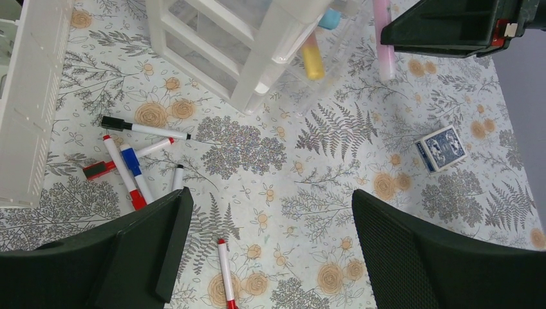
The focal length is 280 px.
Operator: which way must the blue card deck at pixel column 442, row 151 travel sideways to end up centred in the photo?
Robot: left
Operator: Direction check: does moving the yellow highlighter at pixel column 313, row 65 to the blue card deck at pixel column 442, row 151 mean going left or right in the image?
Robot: right
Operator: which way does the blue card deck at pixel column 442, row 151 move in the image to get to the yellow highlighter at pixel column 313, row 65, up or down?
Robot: up
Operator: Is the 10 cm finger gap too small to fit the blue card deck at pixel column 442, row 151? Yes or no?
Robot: no
